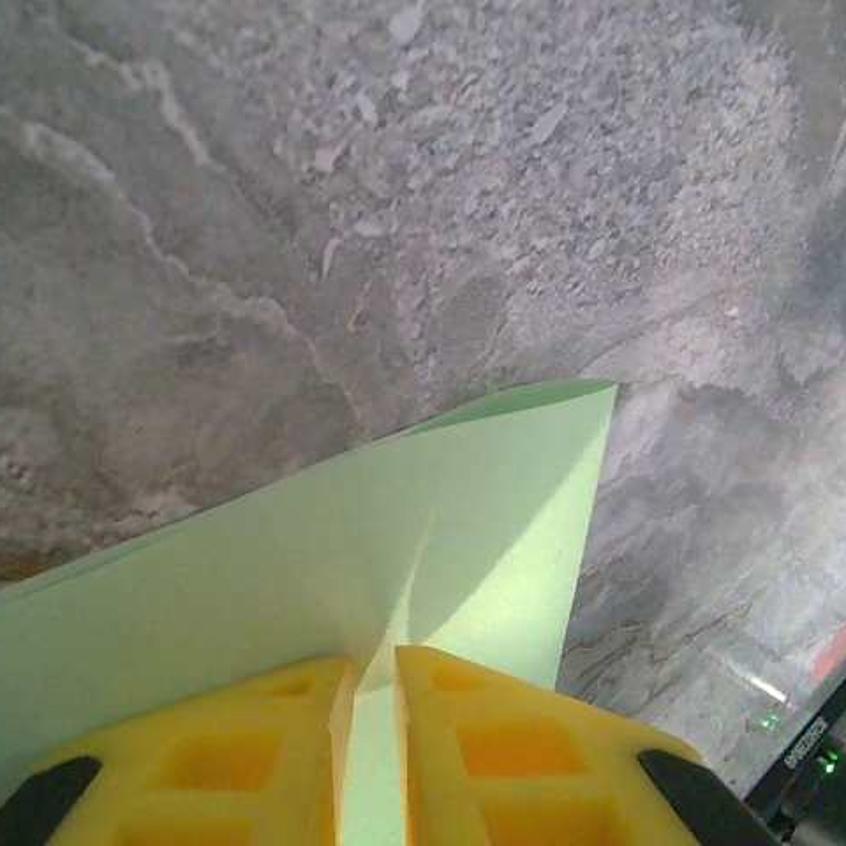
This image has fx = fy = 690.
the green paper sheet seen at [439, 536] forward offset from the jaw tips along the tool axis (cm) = 0.8
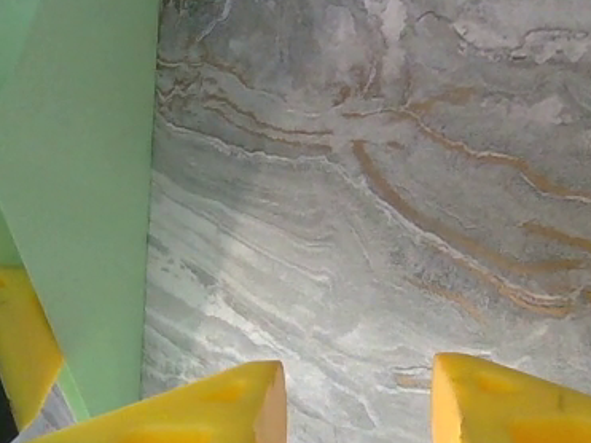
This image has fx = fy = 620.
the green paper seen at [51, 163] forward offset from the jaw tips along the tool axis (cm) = 7.3
